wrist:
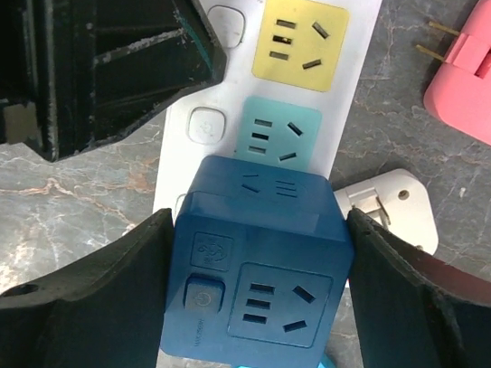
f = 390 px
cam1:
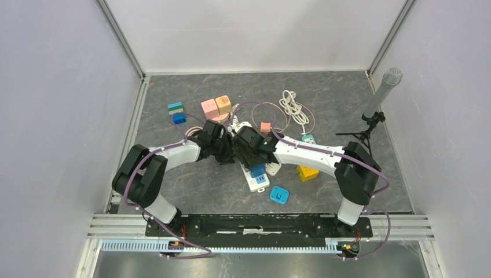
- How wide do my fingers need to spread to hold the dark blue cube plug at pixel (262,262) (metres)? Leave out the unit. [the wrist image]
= 0.056
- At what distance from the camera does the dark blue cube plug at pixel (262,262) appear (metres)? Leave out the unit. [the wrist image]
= 0.125
